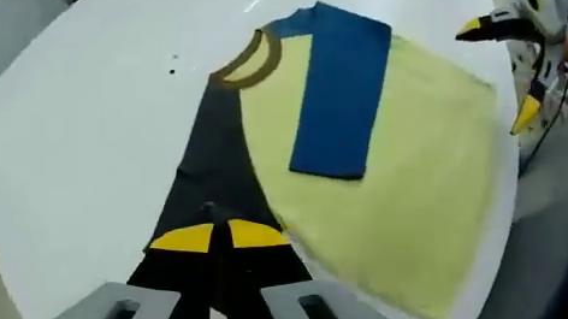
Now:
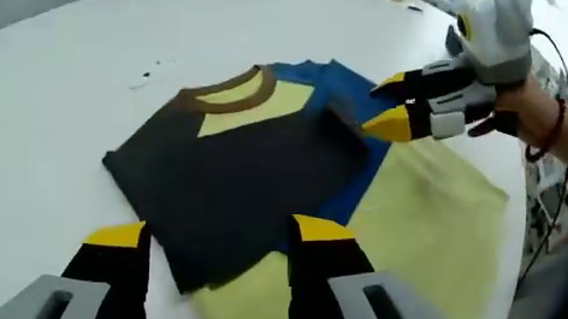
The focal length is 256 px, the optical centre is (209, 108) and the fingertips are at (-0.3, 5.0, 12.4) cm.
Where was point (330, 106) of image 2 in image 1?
[332, 48]
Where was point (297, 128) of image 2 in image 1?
[313, 77]
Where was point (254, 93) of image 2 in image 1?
[268, 57]
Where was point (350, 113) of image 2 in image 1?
[350, 49]
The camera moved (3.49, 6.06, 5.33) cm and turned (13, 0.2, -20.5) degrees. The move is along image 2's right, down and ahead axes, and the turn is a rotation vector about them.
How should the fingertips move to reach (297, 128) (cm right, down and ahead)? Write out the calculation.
In image 1: (313, 77)
Lens distortion: small
With the camera's turn undone = (313, 77) rotated by (-13, -0.2, 20.5) degrees = (307, 173)
Disparity in y = 173 - 128 = 45 px
Pixels from centre = 173 - 108 = 65 px
Depth = (focal length * move down - pixels from centre * move ahead) / disparity = (256 * 6.06 - 65 * 5.33) / 45 = (1551.36 - 346.45) / 45 = 1204.91 / 45 = 26.8 cm
Right of the camera ~ 9.7 cm
Down from the camera ~ 2.2 cm
From the fingertips = (right, down, depth) - fingertips = (9.7, 2.2, 26.8) - (-0.3, 5.0, 12.4) = (10.0, -2.8, 14.4) cm
Is that point where the fingertips would close? no
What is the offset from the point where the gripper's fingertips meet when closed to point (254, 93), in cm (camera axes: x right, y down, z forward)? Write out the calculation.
In image 1: (268, 57)
Lens distortion: small
With the camera's turn undone = (268, 57) rotated by (-13, -0.2, 20.5) degrees = (270, 138)
Disparity in y = 138 - 93 = 45 px
Pixels from centre = 138 - 108 = 30 px
Depth = (focal length * move down - pixels from centre * move ahead) / disparity = (256 * 6.06 - 30 * 5.33) / 45 = (1551.36 - 159.9) / 45 = 1391.46 / 45 = 30.9 cm
Right of the camera = (x - centre x) * depth / focal length = (254 - 209) * 30.9 / 256 = 5.4 cm
Down from the camera = (y - centre y) * depth / focal length = (93 - 108) * 30.9 / 256 = -1.8 cm
From the fingertips = (right, down, depth) - fingertips = (5.4, -1.8, 30.9) - (-0.3, 5.0, 12.4) = (5.7, -6.8, 18.5) cm
Is that point where the fingertips would close? no
